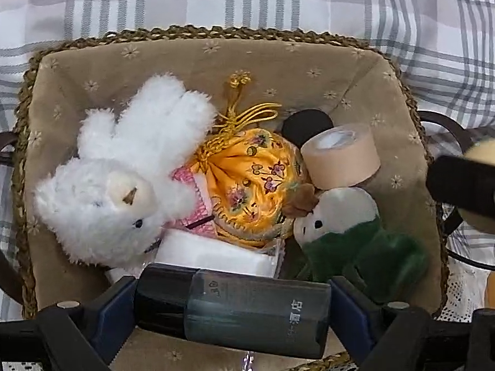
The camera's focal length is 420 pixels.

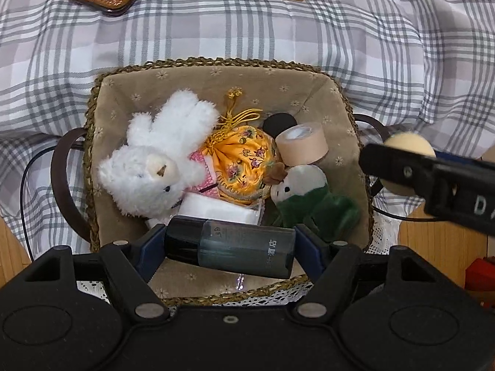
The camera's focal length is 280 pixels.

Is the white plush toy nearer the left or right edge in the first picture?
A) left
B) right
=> A)
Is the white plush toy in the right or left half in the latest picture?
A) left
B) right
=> A)
